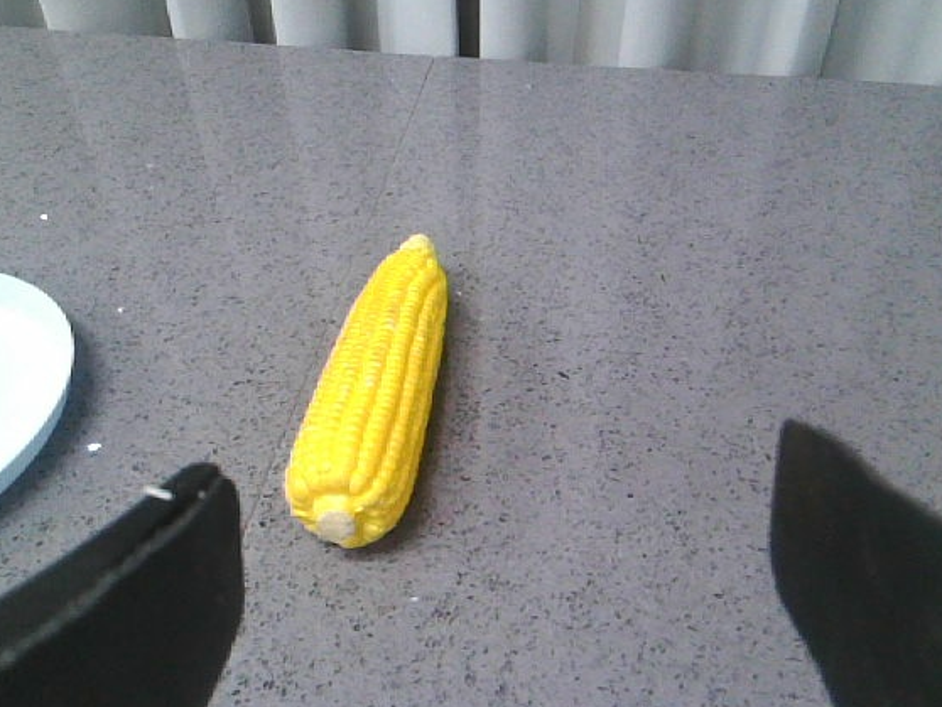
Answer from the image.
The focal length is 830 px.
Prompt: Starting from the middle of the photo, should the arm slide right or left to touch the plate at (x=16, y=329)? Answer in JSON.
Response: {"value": "left"}

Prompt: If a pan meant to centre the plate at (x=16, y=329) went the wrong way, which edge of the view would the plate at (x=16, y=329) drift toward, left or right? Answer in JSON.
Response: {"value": "left"}

